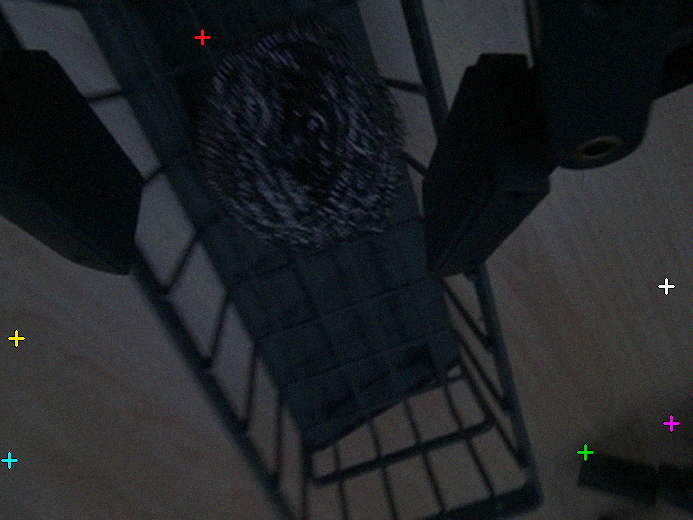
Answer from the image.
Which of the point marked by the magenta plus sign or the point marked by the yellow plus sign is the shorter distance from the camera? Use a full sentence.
Looking at the point marked by the magenta plus sign and the point marked by the yellow plus sign, the camera sits closer to the point marked by the yellow plus sign.
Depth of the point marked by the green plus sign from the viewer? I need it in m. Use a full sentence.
The estimated depth of the point marked by the green plus sign from the camera is 0.318 m.
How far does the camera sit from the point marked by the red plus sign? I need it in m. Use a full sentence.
The distance from the camera to the point marked by the red plus sign is 0.186 m.
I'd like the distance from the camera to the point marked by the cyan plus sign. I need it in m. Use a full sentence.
The picture puts the point marked by the cyan plus sign at a depth of 0.264 m.
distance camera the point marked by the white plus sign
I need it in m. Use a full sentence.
Along the camera's viewing axis, the point marked by the white plus sign is 0.272 m out.
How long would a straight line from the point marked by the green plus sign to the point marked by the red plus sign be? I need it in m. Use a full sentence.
In the real scene, the point marked by the green plus sign and the point marked by the red plus sign are separated by 0.332 m, point to point.
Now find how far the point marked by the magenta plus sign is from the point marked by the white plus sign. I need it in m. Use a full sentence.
The 3D distance between the point marked by the white plus sign and the point marked by the magenta plus sign comes to 0.106 m.
